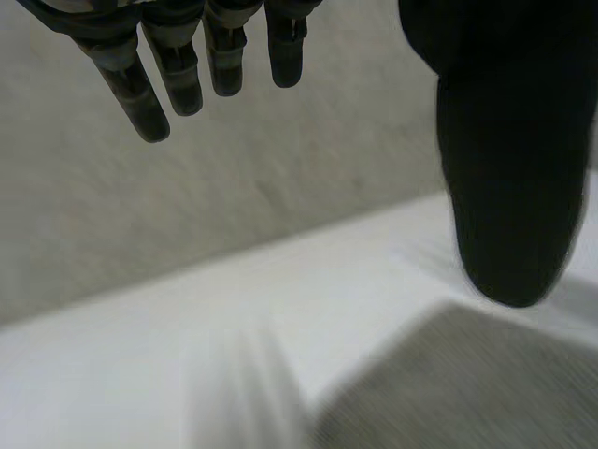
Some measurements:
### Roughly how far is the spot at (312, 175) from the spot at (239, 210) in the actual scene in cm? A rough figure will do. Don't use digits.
Sixteen centimetres

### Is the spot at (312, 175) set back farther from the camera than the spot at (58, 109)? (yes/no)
Yes

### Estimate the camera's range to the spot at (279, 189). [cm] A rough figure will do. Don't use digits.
Seventy-three centimetres

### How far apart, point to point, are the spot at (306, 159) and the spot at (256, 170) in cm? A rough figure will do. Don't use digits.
Ten centimetres

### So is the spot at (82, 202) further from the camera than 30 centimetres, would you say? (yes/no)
Yes

